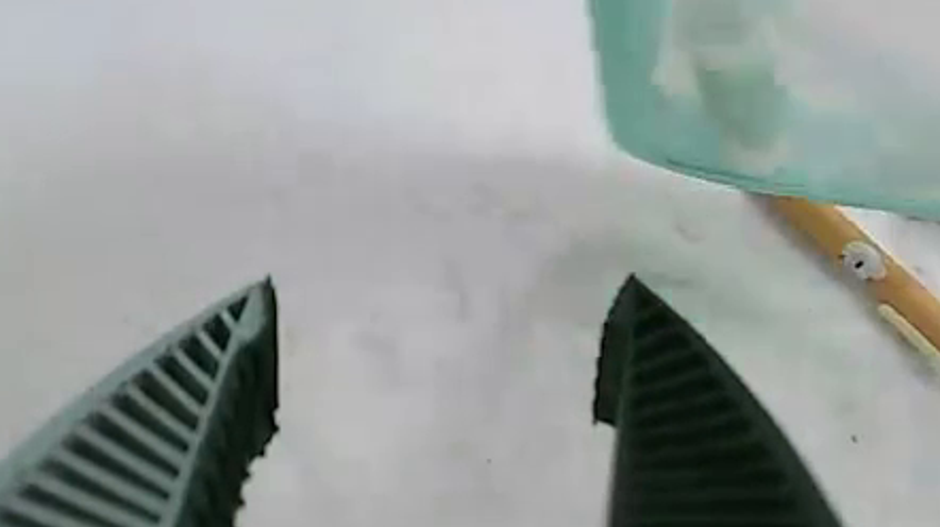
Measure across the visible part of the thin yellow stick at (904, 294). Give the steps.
Actual span ≈ 1.4 cm
Opposite edges: (882, 319), (918, 280)
Span in the image = √((918 − 882)² + (319 − 280)²) = 53 px
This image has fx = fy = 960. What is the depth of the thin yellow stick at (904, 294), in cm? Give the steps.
Distance = focal length × actual span ÷ span in the image = 960 × 1.4 ÷ 53 = 25.4 cm
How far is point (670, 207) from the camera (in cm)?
28.9
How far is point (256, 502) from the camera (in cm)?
24.6
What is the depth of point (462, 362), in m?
0.27
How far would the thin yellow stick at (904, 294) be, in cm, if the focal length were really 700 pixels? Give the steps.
Distance = focal length × actual span ÷ span in the image = 700 × 1.4 ÷ 53 = 18.5 cm
